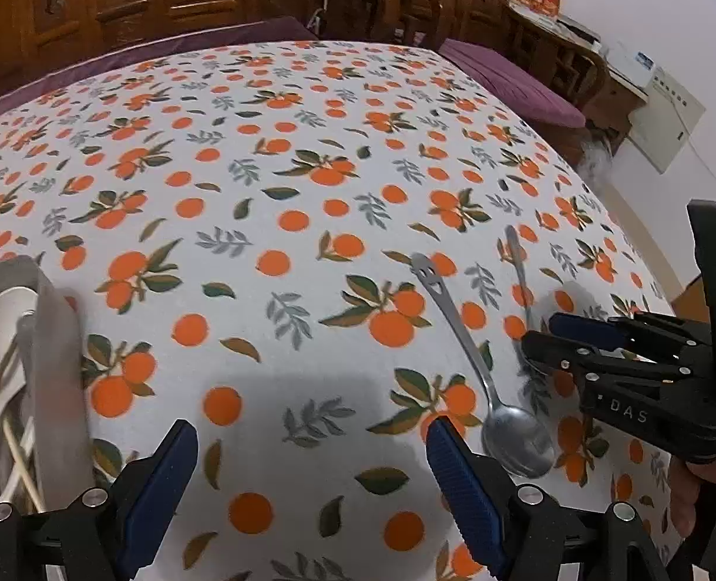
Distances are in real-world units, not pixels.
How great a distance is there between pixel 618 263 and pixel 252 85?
456 millimetres

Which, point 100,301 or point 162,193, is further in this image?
point 162,193

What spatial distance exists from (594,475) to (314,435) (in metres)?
0.193

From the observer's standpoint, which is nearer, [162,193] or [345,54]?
[162,193]

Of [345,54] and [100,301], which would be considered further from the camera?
[345,54]

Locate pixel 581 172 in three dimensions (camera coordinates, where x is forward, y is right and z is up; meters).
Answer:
(1.369, 1.038, 0.563)

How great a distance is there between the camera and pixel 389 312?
219mm

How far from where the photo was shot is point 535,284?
0.262 m

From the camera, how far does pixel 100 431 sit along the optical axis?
0.143 m

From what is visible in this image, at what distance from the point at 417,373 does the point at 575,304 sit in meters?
0.166

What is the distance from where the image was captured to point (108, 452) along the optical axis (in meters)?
0.139

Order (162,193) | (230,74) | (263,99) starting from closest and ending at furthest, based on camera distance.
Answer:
(162,193) < (263,99) < (230,74)

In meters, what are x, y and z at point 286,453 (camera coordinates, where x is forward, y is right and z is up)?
(0.161, -0.034, -0.080)

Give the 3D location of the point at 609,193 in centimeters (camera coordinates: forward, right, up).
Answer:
(142.6, 125.3, 50.9)

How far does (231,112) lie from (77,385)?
0.972ft

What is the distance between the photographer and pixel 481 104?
458 millimetres

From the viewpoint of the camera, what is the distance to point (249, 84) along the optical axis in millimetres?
369

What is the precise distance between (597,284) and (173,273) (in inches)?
13.73

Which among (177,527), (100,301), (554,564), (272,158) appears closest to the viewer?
(554,564)

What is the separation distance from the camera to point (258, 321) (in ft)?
0.653

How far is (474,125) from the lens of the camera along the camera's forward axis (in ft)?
1.315

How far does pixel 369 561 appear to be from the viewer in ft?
0.451

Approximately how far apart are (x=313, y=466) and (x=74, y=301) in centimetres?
18.2
